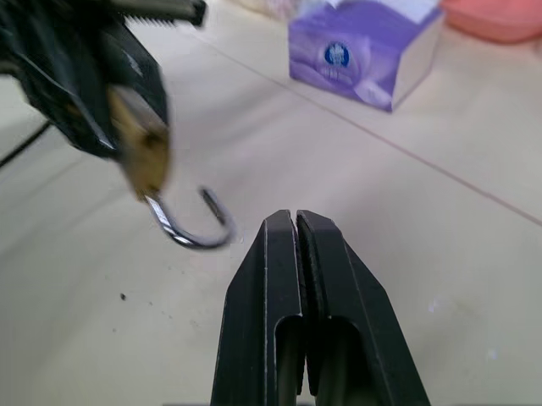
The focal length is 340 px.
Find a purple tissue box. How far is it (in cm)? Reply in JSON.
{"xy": [364, 52], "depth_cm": 28.1}
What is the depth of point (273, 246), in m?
0.074
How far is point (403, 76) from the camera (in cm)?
28.9
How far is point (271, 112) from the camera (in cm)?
32.3
